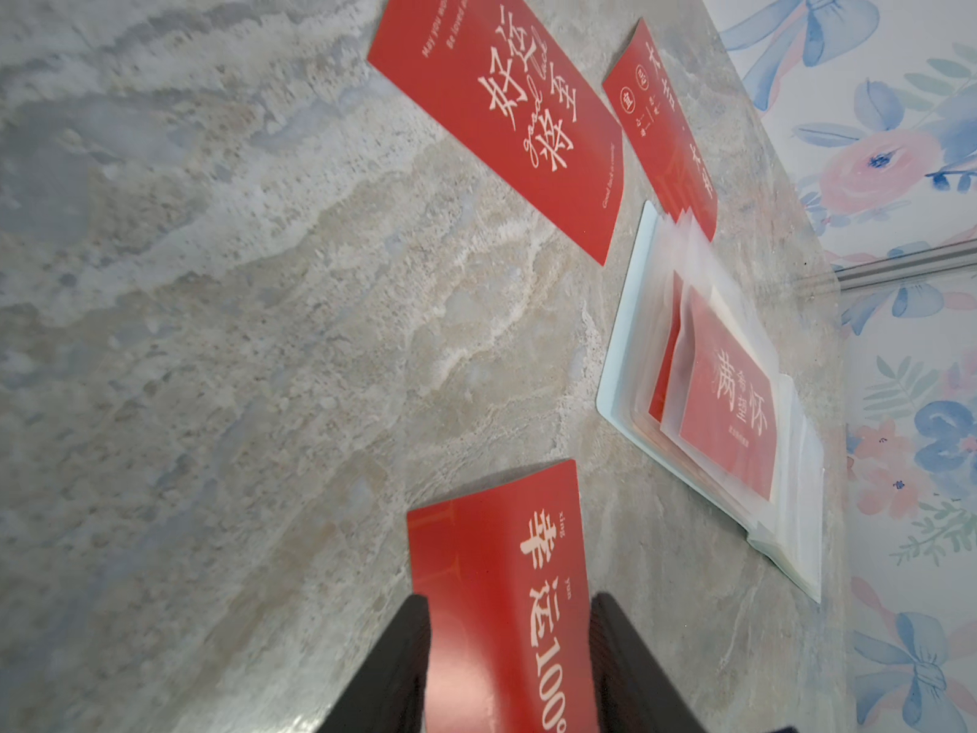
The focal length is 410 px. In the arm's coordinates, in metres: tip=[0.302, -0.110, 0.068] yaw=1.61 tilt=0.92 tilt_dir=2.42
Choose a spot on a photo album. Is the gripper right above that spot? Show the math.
Photo album: at (625, 382)
Where the gripper would land: (398, 558)
Error right in the picture ~ 0.129 m
Error up in the picture ~ 0.065 m
Picture right, in the arm's axes = (cos(yaw), sin(yaw)) = (cos(1.61), sin(1.61)) = (-0.039, 0.999)
Picture up, in the arm's axes = (-sin(yaw), cos(yaw)) = (-0.999, -0.039)
Move = error right * picture right + error up * picture up = 0.129 * (-0.039, 0.999) + 0.065 * (-0.999, -0.039) = (-0.070, 0.126) m
Goal = tip + move = (0.302, -0.110) + (-0.070, 0.126) = (0.232, 0.016) m
Distance to move = sqrt((-0.070)**2 + 0.126**2) = 0.144 m
Lined up (within 0.02 m)? 0.144 >= 0.02, so no
